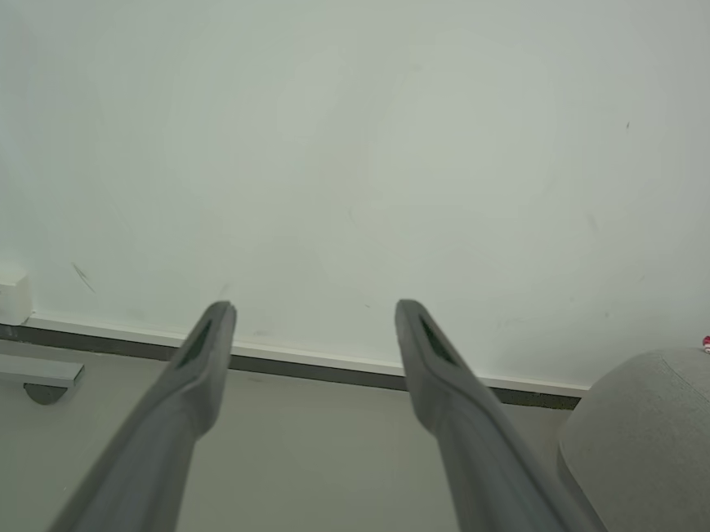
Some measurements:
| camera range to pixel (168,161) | 24.3 in |
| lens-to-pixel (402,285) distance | 30.3 in |
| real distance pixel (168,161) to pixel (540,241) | 25.9 in |
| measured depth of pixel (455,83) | 24.6 in |
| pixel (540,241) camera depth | 29.9 in |
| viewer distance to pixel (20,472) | 19.9 in |
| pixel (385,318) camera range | 31.5 in |
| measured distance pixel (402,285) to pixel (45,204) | 25.6 in |
